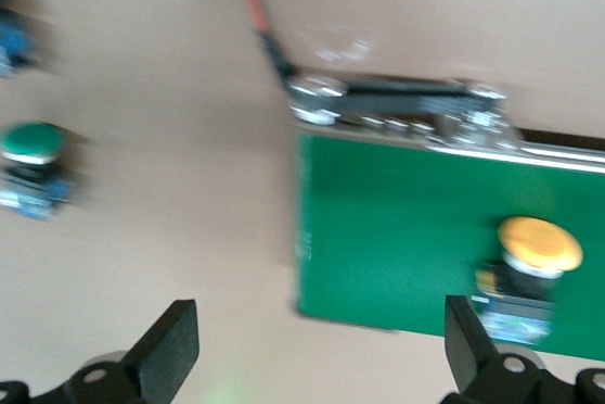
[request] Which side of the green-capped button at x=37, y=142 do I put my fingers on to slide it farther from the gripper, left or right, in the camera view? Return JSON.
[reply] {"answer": "right"}
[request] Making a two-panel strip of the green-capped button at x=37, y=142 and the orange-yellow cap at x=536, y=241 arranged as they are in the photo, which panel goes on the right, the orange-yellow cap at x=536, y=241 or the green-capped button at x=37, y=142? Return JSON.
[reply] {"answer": "the orange-yellow cap"}
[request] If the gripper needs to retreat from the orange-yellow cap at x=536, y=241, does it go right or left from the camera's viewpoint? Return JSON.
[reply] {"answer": "left"}
